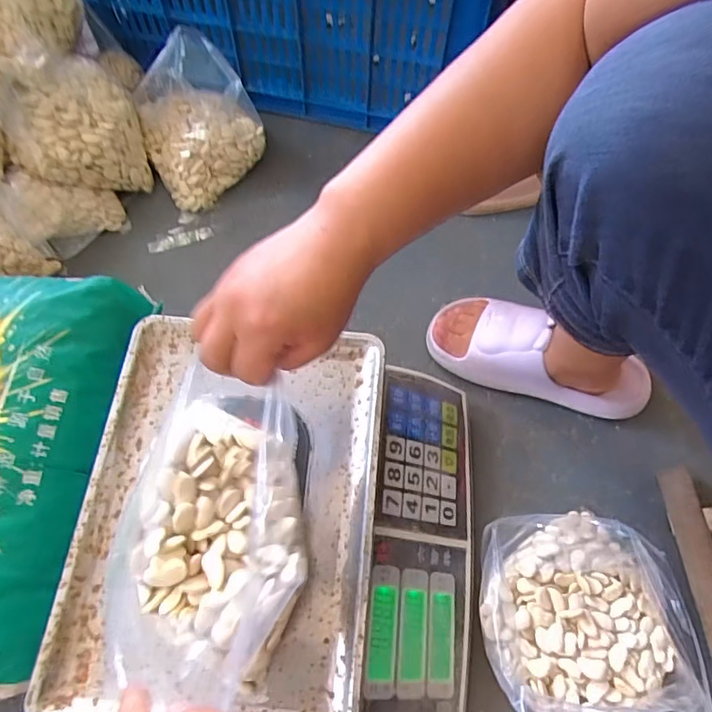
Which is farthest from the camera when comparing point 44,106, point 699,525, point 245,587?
point 44,106

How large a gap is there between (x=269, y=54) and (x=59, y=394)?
1.745ft

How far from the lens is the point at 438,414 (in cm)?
54.7

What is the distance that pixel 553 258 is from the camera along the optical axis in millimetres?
299

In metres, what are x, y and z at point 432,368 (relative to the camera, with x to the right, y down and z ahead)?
(0.091, 0.016, 0.624)

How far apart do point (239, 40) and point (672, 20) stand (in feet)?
2.096

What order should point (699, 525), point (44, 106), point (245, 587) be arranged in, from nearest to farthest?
point (245, 587) < point (699, 525) < point (44, 106)

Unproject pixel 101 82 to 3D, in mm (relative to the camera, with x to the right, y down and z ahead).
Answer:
(-327, -352, 669)

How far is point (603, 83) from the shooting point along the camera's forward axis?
232 mm

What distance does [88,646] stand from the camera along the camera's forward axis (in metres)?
0.401

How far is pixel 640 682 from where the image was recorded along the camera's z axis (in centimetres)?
44.8

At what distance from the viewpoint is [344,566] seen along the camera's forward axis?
0.427 metres

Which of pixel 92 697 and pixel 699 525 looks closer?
pixel 92 697

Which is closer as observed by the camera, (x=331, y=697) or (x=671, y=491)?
(x=331, y=697)

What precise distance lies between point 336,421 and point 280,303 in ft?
0.695

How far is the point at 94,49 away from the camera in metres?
0.783

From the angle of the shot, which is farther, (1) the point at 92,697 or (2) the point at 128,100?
(2) the point at 128,100

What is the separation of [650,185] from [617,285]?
56 mm

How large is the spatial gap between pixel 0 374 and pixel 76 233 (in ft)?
0.897

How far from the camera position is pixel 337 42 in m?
0.701

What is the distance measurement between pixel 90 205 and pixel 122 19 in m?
0.287

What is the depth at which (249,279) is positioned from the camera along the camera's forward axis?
29.5 centimetres

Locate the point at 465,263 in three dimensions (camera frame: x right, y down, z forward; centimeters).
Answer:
(14.4, -12.1, 68.7)
